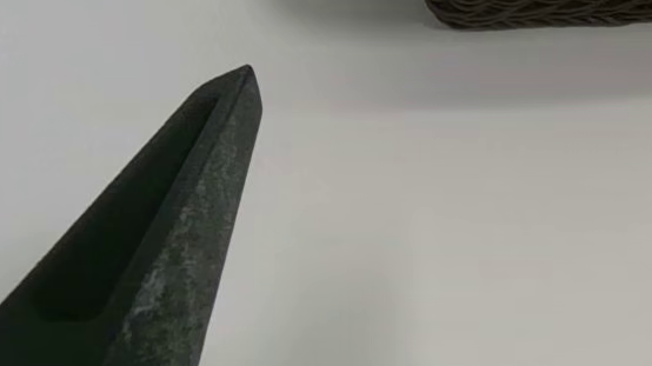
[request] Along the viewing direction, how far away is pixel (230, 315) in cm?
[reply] 30.4cm
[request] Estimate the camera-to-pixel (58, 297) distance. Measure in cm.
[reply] 8.2cm
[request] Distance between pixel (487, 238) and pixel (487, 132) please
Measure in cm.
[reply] 5.2cm
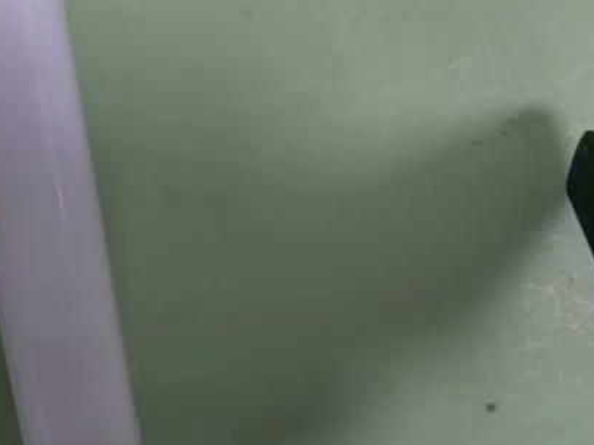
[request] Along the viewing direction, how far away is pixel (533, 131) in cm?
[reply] 13.9cm
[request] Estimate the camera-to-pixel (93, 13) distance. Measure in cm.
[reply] 12.5cm
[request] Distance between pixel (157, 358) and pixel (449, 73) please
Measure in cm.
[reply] 5.8cm
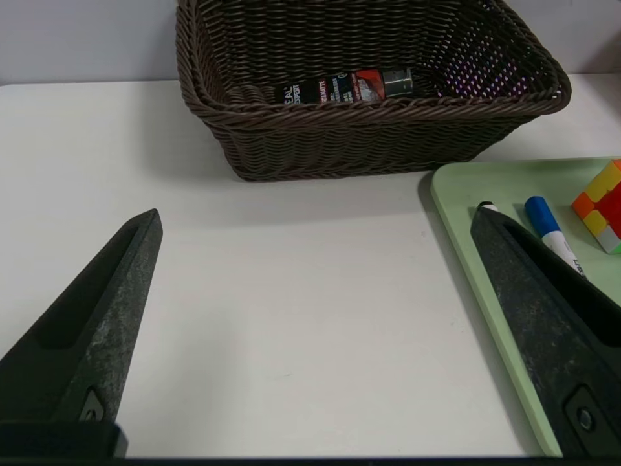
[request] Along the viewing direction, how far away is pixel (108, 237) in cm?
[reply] 31.8cm
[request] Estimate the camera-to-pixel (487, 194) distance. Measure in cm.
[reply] 38.6cm
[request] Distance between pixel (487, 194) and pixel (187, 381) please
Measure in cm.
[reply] 29.7cm
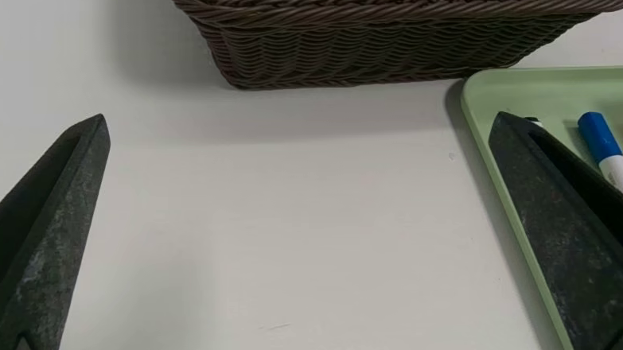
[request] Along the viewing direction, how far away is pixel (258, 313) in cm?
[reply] 28.3cm
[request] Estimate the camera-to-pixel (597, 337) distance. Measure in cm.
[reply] 8.9cm
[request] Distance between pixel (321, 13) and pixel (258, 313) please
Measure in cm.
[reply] 16.7cm
